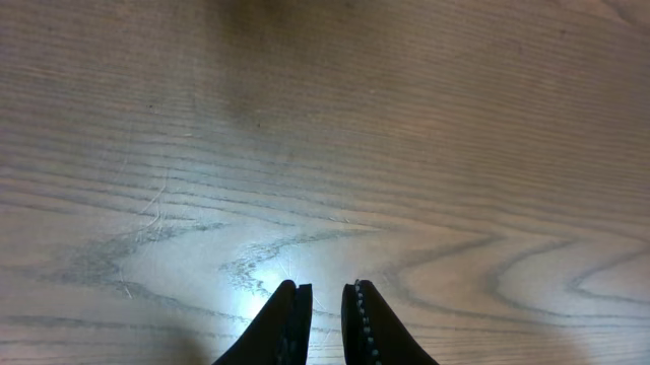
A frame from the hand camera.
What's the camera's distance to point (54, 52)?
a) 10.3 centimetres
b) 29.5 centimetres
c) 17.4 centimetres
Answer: c
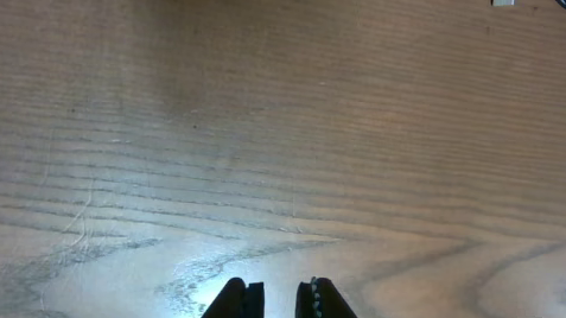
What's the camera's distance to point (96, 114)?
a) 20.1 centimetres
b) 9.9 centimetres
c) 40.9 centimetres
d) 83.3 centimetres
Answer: a
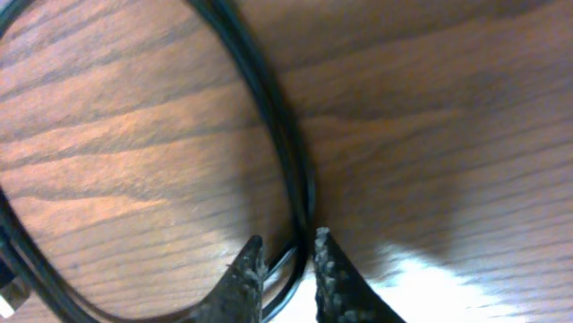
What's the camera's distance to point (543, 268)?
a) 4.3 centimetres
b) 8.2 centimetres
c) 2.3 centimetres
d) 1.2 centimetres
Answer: b
